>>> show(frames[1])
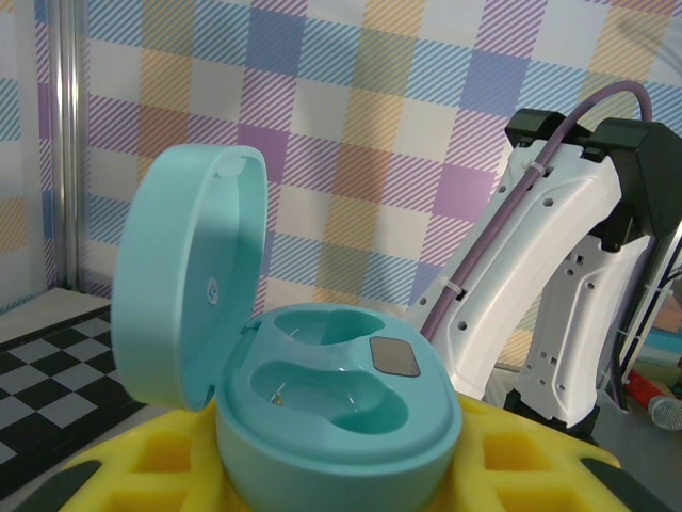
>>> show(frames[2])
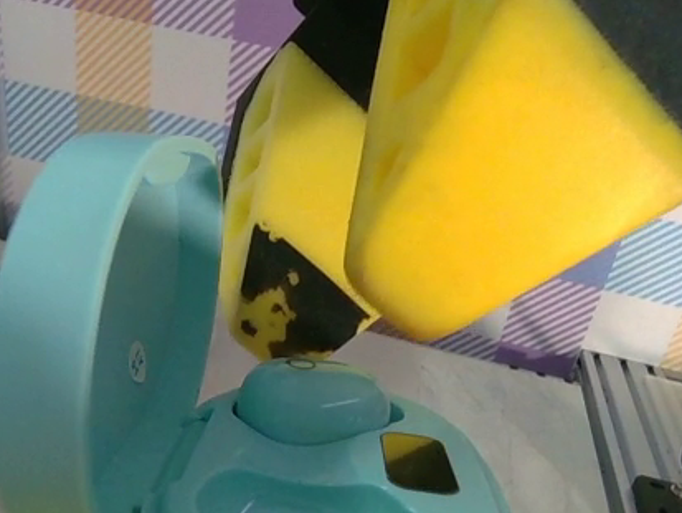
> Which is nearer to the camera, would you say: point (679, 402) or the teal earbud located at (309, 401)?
The teal earbud located at (309, 401).
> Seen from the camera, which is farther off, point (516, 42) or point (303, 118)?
Point (303, 118).
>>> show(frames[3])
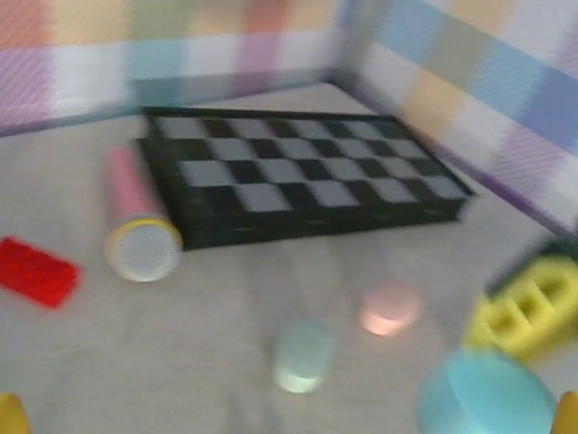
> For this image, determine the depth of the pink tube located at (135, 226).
15.6 inches.
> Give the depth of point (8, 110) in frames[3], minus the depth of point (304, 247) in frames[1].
-9.3 inches.
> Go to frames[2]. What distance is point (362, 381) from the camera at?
3.4 inches.
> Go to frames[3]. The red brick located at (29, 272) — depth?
14.5 inches.
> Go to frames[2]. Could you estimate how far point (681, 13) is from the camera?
3.0 inches.
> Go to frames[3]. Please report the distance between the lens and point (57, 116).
22.6 inches.
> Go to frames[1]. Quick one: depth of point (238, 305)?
3.7 inches.
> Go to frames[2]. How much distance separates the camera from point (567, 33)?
2.6 inches.
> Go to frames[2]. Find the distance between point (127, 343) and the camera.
3.0 inches.
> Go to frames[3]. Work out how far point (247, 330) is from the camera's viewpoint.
16.2 inches.
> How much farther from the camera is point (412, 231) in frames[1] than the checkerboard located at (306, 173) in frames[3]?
7.7 inches.
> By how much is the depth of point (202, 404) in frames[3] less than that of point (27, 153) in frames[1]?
12.6 inches.
